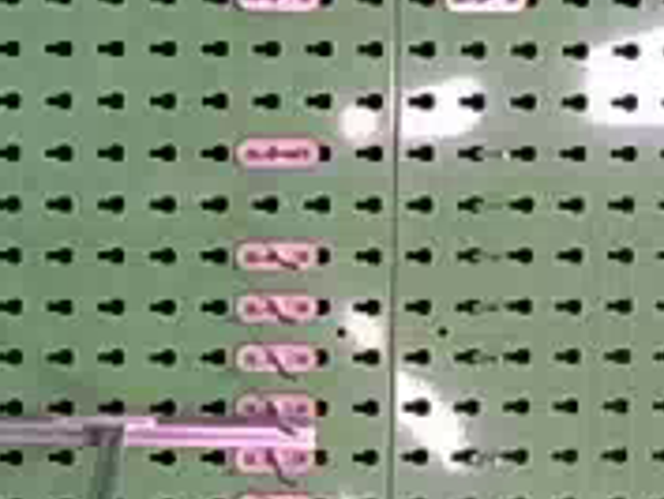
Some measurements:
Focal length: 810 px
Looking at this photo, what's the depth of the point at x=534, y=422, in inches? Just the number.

34

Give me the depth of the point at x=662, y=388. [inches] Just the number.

35

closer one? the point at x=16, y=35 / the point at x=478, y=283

point at x=16, y=35

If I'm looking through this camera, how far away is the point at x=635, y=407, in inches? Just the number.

35

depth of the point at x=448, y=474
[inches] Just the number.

34

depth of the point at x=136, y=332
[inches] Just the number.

30

